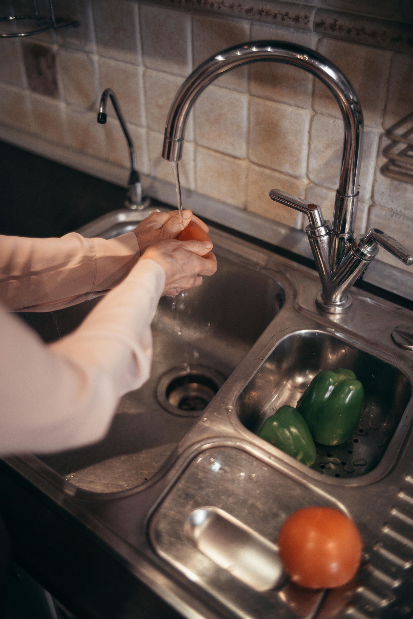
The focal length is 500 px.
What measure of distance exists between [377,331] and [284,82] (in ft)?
1.54

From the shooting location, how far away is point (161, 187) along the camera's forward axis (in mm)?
1193

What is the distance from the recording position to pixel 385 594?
55cm

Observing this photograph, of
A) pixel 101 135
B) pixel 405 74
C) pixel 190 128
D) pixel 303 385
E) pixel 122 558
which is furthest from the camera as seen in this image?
pixel 101 135

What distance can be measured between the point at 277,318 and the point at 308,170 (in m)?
0.29

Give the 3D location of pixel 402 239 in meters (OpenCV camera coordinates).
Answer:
(0.35, -0.12, 0.88)

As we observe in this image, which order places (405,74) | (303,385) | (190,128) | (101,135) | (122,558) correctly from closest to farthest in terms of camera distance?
1. (122,558)
2. (405,74)
3. (303,385)
4. (190,128)
5. (101,135)

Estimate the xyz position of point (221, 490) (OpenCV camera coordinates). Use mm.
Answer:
(19, 231, 636)

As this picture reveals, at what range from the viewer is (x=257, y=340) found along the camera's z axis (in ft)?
2.76

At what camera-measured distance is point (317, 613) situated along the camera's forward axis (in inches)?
20.9

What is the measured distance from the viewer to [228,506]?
24.5 inches

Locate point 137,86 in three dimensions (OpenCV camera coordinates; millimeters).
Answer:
(-154, -498, 1111)

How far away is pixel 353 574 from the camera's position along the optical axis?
54 centimetres

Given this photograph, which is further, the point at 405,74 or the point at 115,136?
the point at 115,136

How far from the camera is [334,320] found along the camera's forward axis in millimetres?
875

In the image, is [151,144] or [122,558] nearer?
[122,558]

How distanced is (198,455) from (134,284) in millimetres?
259

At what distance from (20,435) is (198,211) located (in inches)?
30.5

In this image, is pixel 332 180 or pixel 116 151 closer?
pixel 332 180

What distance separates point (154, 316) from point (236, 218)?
286 mm

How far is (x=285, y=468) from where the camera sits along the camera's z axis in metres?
0.65

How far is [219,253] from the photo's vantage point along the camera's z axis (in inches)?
41.2

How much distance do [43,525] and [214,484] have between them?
0.22 m
